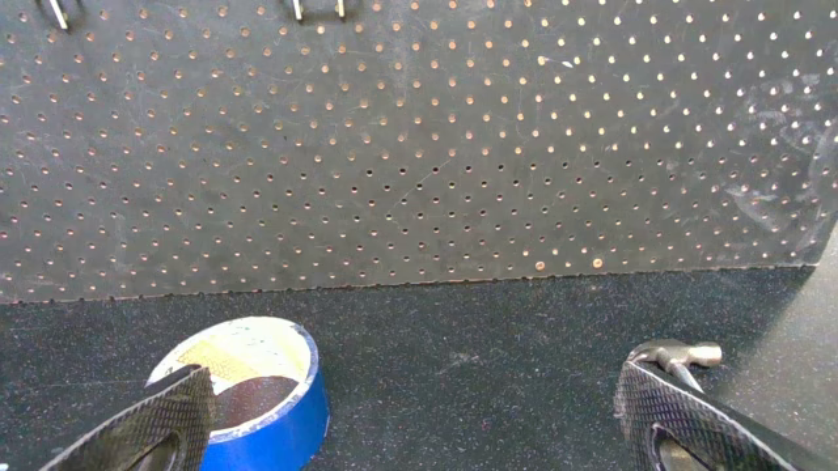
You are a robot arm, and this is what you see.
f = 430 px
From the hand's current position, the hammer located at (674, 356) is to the right.
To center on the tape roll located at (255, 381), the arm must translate left.
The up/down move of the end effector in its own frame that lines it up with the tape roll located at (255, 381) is 15 centimeters down.
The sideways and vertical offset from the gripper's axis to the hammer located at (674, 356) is 17 centimeters right and 13 centimeters down.
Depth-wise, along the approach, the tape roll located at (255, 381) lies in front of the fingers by 13 centimeters.
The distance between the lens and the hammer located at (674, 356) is 29 centimeters.
